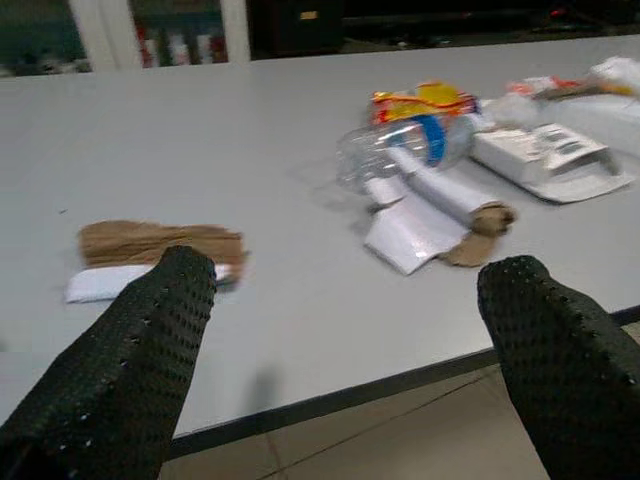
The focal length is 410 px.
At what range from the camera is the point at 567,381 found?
0.069 m

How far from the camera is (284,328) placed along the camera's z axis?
22.3 cm

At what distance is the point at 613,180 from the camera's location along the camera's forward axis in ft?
1.183

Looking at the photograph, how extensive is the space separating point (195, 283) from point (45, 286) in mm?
213

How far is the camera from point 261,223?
0.998ft

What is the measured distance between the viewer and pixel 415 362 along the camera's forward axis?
206mm

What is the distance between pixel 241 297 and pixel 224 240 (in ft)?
0.125

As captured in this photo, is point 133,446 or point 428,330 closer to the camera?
point 133,446

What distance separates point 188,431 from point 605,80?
1.802ft

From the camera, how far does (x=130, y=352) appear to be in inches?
2.40

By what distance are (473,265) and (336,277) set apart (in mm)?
91

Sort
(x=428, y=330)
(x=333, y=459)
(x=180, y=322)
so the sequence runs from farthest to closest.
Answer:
(x=333, y=459), (x=428, y=330), (x=180, y=322)

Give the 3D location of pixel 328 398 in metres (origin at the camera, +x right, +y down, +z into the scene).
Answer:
(0.004, 0.077, 0.194)

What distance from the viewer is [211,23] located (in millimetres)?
1140

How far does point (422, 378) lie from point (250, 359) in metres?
0.089

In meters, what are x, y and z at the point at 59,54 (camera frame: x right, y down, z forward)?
(-0.666, -0.466, 1.037)

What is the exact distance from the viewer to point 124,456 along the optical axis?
0.200ft

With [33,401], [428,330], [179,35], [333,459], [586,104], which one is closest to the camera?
[33,401]

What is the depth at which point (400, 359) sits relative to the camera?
207 millimetres

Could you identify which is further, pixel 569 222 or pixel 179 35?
pixel 179 35

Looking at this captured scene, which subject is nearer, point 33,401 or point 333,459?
point 33,401

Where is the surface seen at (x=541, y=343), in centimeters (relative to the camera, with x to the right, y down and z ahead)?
(4.2, 2.0, 7.7)

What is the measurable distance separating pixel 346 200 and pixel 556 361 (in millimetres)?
268
